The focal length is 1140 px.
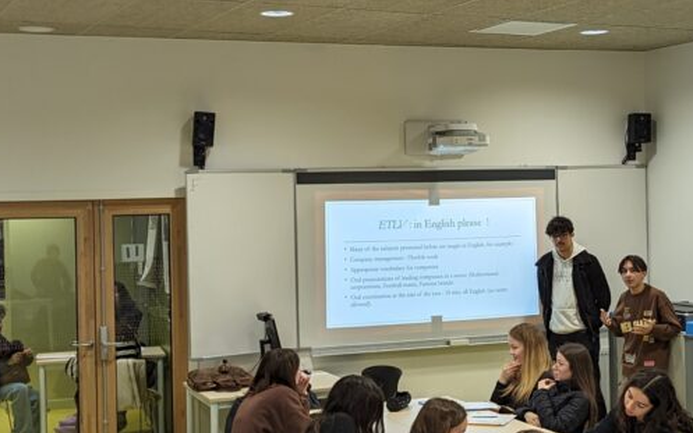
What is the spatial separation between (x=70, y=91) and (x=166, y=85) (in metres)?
0.64

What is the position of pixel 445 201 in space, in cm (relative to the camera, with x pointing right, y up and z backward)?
(76, 12, -869)

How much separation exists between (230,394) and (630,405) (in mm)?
3071

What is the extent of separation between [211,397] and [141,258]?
1369 millimetres

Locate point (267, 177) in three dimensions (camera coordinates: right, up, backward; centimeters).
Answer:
(-56, 28, -822)

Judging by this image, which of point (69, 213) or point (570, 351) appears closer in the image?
point (570, 351)

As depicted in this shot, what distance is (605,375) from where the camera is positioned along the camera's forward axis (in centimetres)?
894

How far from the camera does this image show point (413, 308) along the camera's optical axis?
28.2 ft

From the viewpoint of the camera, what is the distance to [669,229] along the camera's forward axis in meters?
9.00

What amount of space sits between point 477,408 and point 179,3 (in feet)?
9.55

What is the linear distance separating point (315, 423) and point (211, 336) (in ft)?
10.6

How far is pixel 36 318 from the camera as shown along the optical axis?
8033mm

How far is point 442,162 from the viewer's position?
28.6ft

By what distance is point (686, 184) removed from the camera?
28.8ft

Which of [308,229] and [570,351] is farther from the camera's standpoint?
[308,229]

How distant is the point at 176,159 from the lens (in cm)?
812

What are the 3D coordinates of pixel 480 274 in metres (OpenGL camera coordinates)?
(1.04, -0.46, -8.77)

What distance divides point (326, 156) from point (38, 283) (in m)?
2.20

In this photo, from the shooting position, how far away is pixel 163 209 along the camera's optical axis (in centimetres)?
820

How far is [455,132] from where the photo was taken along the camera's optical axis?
8558 mm
